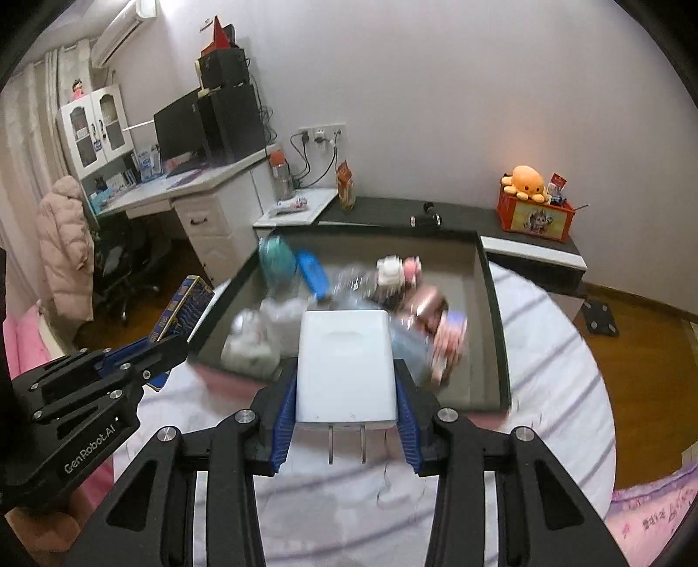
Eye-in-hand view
### Please compute the straight-line distance between the blue box located at 185,305 and the teal bottle located at 275,257.
Approx. 6.8 inches

### Okay, the teal bottle located at 275,257 versus the blue box located at 185,305: which one's closer to the camera?
The blue box

### Give me the depth of the white striped cover located at 549,349.
Approx. 8.8 inches

### Depth of the white charger plug located at 346,366 from the viewer?
Approx. 4.1 inches

### quick q: point 358,251 under 30 inches from the cam? (Y/N)
Y

### How much further away from here is point 402,258 than point 196,357?
Approx. 5.2 inches

### What is the depth value of point 337,275?
Approx. 13.7 inches

### So how far away from us is point 374,232 in this picture?
Approx. 13.4 inches

